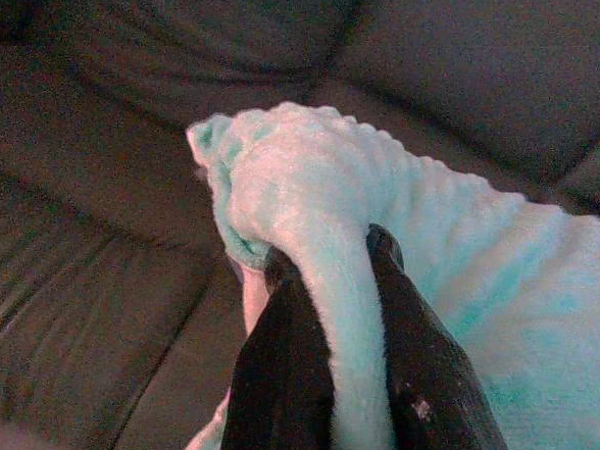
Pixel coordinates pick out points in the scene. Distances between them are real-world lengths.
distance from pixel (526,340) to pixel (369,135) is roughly 7.0 cm
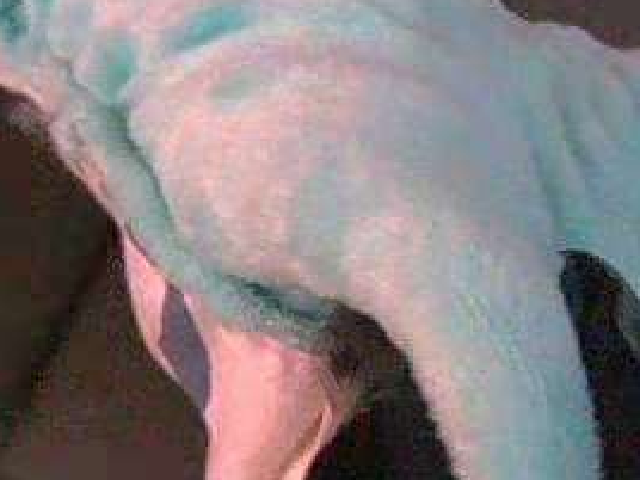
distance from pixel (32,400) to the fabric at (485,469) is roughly 42.4 cm
